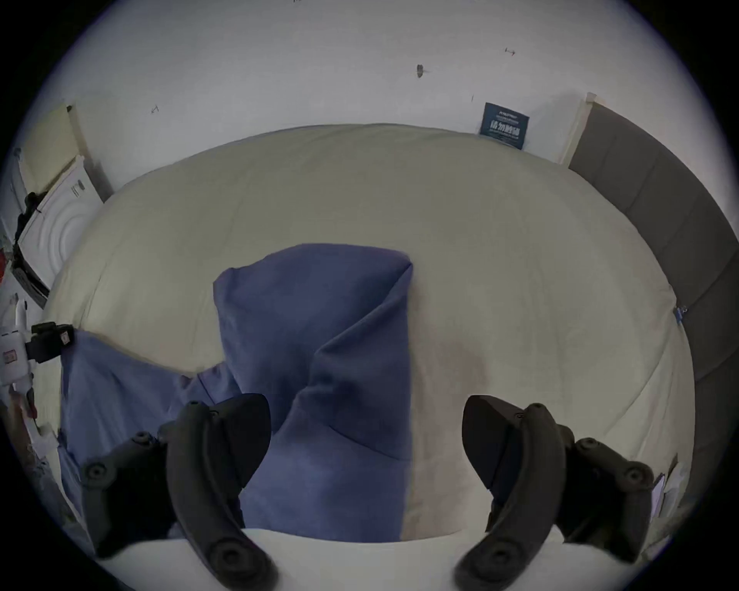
The distance from the camera to the point at (321, 337) comes out to 6in.
Between the point at (361, 152) and the point at (195, 389), the one that comes first in depth is the point at (195, 389).
Of the point at (383, 277) and the point at (472, 426), the one sitting further away is the point at (383, 277).
The distance of the point at (361, 152) from the point at (444, 416) is about 16in.
From where the picture was taken, the point at (460, 406) is about 5in away.
